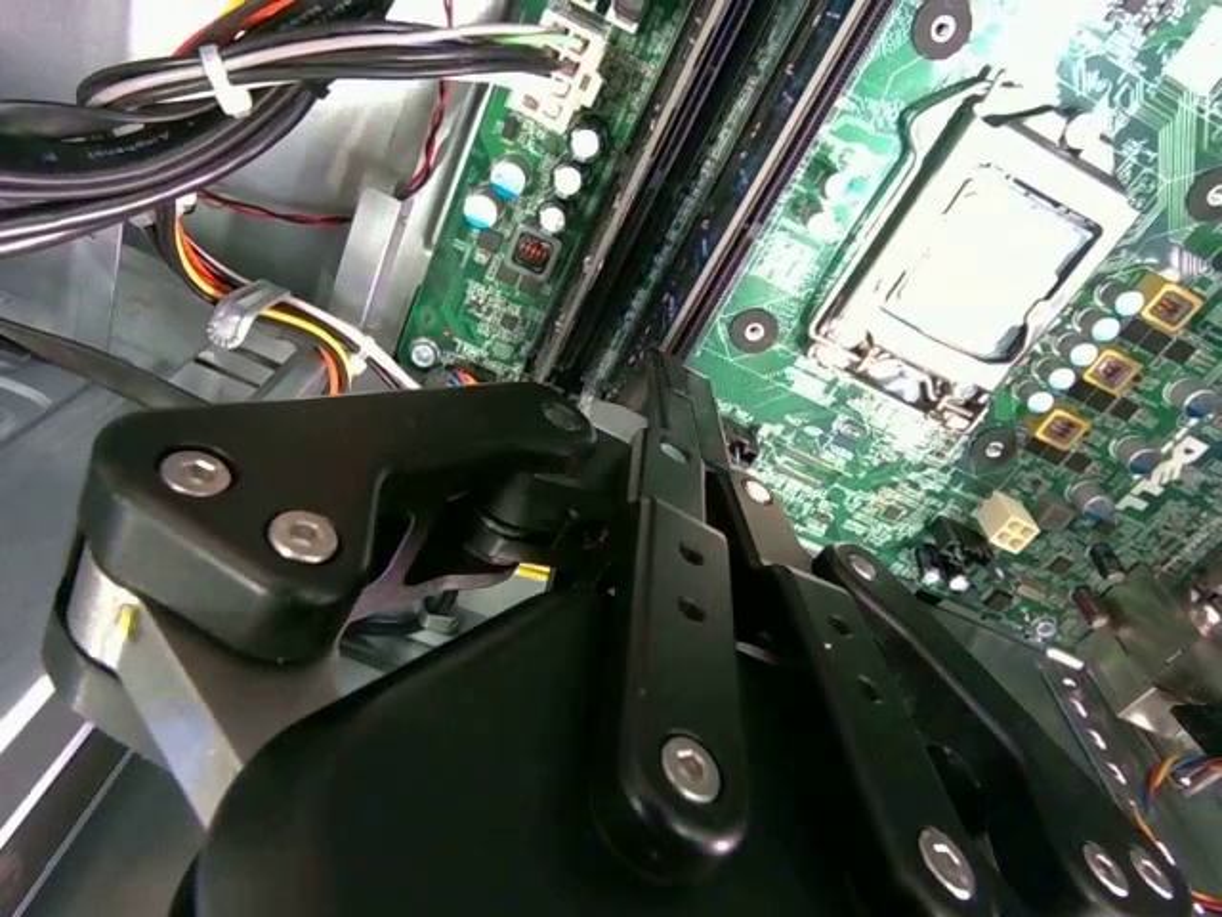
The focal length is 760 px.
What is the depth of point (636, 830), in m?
0.06
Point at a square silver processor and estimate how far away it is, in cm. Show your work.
Location: (999, 218)
Endpoints: (884, 200), (1075, 292)
Apparent span = sqrt((1075 - 884)^2 + (292 - 200)^2) = 212 px
True span ≈ 5.1 cm
Distance from the camera = focal length * true span / apparent span = 760 * 5.1 / 212 = 18.3 cm
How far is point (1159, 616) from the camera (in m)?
0.21
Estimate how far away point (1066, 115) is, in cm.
16.0
